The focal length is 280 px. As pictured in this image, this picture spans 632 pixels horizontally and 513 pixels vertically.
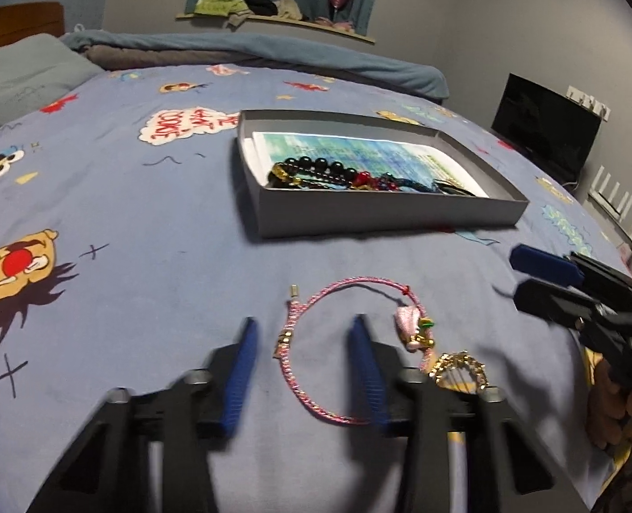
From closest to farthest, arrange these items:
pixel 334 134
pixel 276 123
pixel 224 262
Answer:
pixel 224 262 < pixel 276 123 < pixel 334 134

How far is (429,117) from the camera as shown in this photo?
0.663 metres

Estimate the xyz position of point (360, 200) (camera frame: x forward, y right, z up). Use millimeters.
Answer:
(169, 28, 35)

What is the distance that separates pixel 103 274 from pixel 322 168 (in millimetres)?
196

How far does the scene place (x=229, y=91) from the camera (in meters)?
0.485

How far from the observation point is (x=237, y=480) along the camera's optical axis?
0.068 meters

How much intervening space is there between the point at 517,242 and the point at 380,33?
2456 mm

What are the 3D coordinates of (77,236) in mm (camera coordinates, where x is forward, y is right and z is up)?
(132, -158, 14)

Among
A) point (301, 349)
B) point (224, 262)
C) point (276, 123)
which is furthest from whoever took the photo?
point (276, 123)

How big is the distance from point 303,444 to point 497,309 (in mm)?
148

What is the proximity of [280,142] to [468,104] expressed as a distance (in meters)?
2.216

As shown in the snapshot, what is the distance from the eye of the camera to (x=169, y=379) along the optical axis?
0.284ft

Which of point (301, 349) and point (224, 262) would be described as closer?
point (301, 349)

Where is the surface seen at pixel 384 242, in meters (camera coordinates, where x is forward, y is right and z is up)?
(0.186, 0.048, 0.010)

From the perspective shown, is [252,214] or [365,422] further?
[252,214]

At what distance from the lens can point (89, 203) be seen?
0.510 feet

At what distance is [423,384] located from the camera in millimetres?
71

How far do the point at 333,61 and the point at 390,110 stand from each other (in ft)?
1.886

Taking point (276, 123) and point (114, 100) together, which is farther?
point (114, 100)

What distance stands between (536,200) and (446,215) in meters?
0.333

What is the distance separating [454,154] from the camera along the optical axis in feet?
1.121

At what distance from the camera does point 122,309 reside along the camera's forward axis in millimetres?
106

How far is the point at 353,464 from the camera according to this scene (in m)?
0.082
